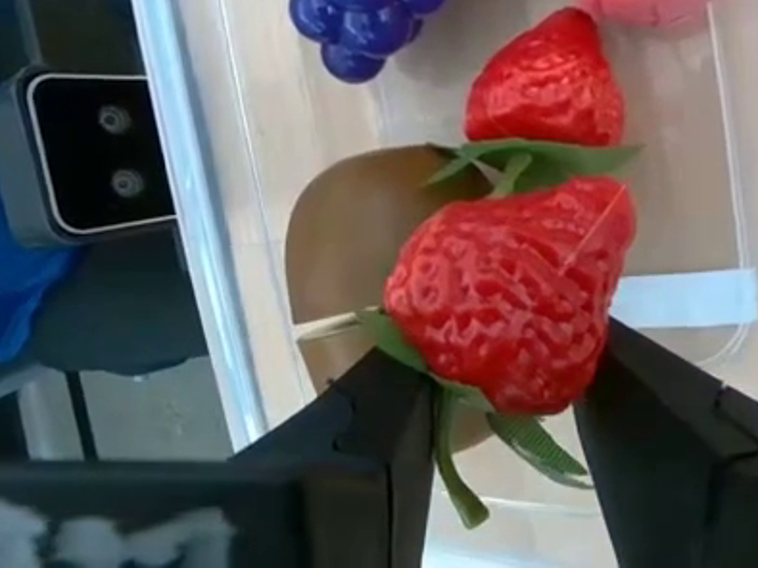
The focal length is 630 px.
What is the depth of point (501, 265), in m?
0.08
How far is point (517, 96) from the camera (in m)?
0.11
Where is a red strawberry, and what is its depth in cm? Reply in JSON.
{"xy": [511, 261], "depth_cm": 8.1}
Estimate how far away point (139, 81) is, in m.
0.18
